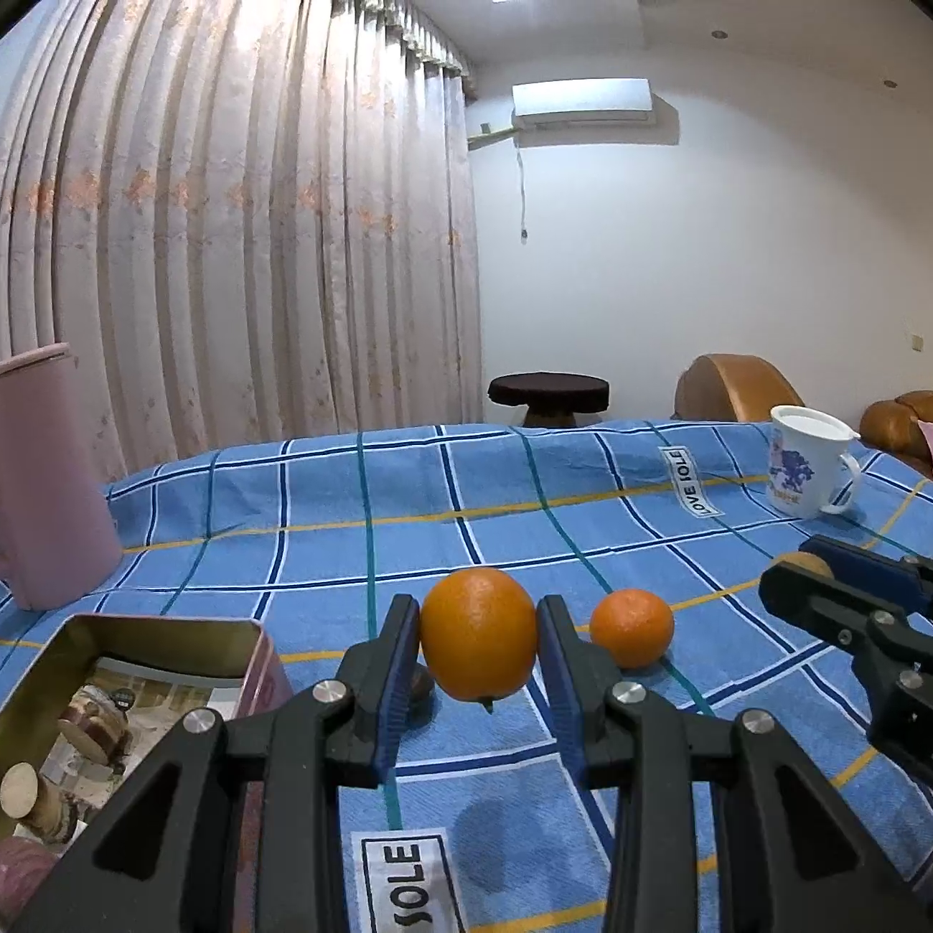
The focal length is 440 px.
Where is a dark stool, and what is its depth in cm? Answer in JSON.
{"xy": [555, 396], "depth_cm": 204.1}
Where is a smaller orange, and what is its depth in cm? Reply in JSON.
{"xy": [631, 623], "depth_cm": 20.9}
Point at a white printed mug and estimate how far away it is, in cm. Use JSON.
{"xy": [810, 442], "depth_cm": 32.6}
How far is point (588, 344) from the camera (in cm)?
244.4
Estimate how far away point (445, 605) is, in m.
0.116
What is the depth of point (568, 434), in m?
0.420
